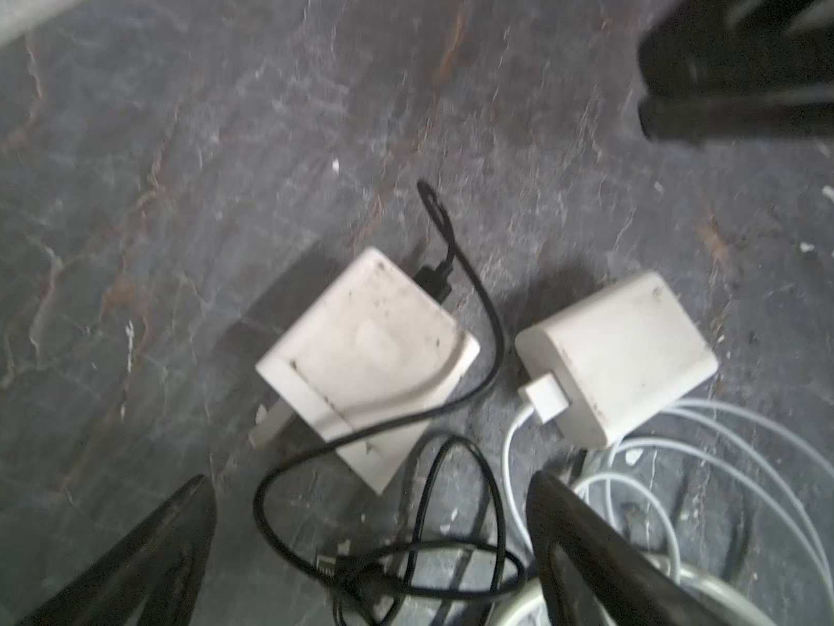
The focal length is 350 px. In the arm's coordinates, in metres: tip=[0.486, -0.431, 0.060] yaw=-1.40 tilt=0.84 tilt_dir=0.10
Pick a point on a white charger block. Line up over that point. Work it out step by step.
White charger block: at (625, 353)
Spot straight below the gripper: (368, 494)
Error right in the picture ≈ 0.098 m
Error up in the picture ≈ 0.042 m
Picture right, in the arm's axes = (cos(yaw), sin(yaw)) = (cos(-1.40), sin(-1.40)) = (0.170, -0.985)
Picture up, in the arm's axes = (-sin(yaw), cos(yaw)) = (0.985, 0.170)
Move = error right · picture right + error up · picture up = 0.098 · (0.170, -0.985) + 0.042 · (0.985, 0.170) = (0.058, -0.089) m
Goal = tip + move = (0.486, -0.431) + (0.058, -0.089) = (0.544, -0.520) m
Distance to move = √(0.058² + (-0.089)²) = 0.106 m
Lined up before the move (within 0.02 m)? 0.106 ≥ 0.02, so no
